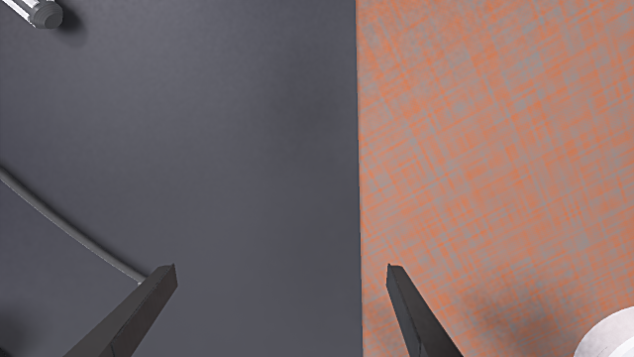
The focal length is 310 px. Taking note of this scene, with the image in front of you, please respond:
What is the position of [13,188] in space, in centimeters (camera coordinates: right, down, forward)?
(-17.7, 0.6, 18.1)

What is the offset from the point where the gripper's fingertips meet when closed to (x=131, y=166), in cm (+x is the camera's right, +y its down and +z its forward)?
(-9.9, -3.5, 9.3)

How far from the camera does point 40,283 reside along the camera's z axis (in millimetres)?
204

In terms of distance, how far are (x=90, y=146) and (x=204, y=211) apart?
74 mm

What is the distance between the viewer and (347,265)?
0.20 m

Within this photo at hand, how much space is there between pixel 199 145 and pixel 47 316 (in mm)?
163

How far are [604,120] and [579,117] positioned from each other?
16mm

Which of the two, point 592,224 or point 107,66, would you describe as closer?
point 107,66

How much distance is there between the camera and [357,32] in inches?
6.62

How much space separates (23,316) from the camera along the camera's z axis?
0.21 metres

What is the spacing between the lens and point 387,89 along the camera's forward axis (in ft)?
0.58

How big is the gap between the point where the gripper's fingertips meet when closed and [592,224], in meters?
0.22

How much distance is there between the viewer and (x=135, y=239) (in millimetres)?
197

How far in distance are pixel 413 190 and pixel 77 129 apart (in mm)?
200

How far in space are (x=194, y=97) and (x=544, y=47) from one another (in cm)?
19.6

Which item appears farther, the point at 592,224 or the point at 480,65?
the point at 592,224

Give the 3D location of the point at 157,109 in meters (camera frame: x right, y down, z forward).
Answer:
(-0.090, -0.039, 0.175)

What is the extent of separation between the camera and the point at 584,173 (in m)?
0.19

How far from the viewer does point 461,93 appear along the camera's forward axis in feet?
0.58

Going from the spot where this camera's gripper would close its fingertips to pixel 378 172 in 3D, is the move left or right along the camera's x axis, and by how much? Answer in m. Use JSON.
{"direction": "right", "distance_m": 0.048}

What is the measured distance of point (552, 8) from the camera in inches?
6.58

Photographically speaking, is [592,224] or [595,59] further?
[592,224]

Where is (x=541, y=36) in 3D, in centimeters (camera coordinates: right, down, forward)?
(12.3, -7.8, 17.1)

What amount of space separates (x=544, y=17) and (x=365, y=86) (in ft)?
0.34
